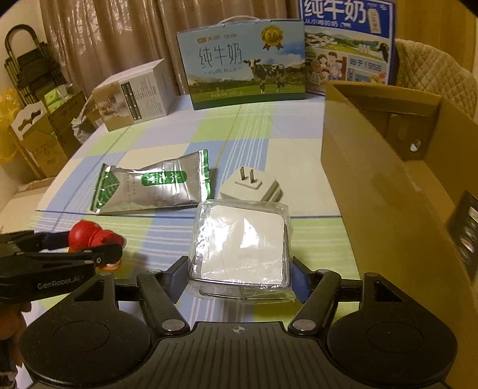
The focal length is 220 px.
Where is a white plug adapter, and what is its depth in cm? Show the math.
Location: (246, 184)
Endpoints: (224, 182), (278, 185)
Size in pixels = sqrt((278 - 224)^2 + (185 - 182)^2) = 54 px
Actual size: about 6.6 cm
Depth = focal length * actual size / size in pixels = 220 * 6.6 / 54 = 26.9 cm
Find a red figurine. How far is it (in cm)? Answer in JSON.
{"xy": [87, 234], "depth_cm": 19.0}
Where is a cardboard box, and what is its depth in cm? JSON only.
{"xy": [400, 151], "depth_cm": 28.0}
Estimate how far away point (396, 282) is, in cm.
11.7
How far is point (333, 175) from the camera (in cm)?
26.0
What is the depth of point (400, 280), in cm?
11.2
